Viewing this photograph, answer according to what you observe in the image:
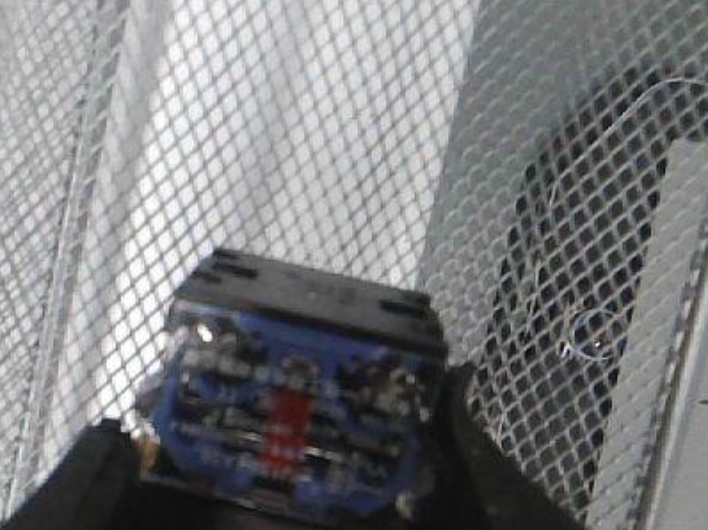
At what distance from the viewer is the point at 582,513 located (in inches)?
7.36

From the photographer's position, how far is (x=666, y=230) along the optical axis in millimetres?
183

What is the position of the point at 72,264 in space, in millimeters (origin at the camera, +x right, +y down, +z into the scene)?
(-82, 0, 247)

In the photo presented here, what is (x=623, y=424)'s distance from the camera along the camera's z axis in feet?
0.60

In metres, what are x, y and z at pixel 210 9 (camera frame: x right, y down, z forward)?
(-0.040, -0.072, 0.245)

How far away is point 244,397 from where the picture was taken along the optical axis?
109 millimetres

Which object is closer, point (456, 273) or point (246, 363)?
point (246, 363)

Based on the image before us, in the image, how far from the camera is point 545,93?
250mm

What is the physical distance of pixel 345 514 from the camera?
109mm

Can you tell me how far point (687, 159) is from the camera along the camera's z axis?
181 mm

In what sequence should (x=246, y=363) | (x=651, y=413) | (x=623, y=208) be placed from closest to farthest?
(x=246, y=363)
(x=651, y=413)
(x=623, y=208)

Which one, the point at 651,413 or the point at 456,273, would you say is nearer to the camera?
the point at 651,413

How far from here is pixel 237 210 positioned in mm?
250

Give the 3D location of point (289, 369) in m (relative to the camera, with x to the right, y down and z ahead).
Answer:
(-0.008, 0.013, 0.109)

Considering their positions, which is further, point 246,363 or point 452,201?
point 452,201

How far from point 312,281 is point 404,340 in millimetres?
23

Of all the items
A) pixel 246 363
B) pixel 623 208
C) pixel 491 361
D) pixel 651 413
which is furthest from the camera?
pixel 491 361

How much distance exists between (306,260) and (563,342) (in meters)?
0.08

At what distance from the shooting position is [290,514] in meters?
0.11

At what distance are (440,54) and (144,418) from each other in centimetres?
16.6

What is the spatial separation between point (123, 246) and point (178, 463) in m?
0.15

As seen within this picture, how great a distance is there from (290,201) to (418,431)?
0.15 meters

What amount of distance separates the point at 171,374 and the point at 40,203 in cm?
15.4
